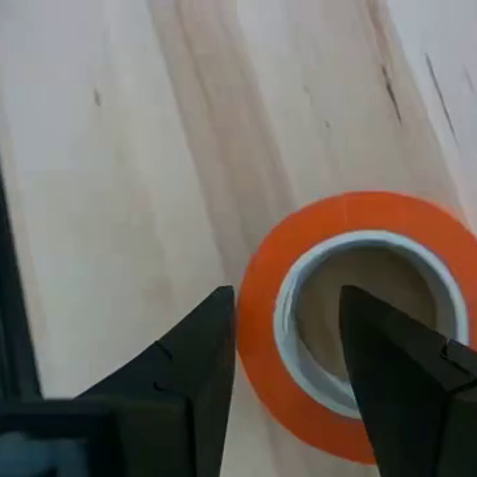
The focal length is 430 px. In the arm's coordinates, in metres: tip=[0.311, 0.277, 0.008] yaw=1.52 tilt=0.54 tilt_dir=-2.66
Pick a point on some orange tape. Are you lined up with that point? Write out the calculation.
Orange tape: at (357, 211)
Spot straight below the gripper: (298, 311)
Error right in the image ≈ 0.016 m
Error up in the image ≈ 0.025 m
Image right, in the arm's axes = (cos(yaw), sin(yaw)) = (cos(1.52), sin(1.52)) = (0.051, 0.999)
Image up, in the arm's axes = (-sin(yaw), cos(yaw)) = (-0.999, 0.051)
Move = error right * image right + error up * image up = 0.016 * (0.051, 0.999) + 0.025 * (-0.999, 0.051) = (-0.024, 0.017) m
Target = tip + move = (0.311, 0.277) + (-0.024, 0.017) = (0.287, 0.294) m
Length of the move = sqrt((-0.024)^2 + 0.017^2) = 0.029 m
Lined up (within 0.02 m)? 0.029 >= 0.02, so no
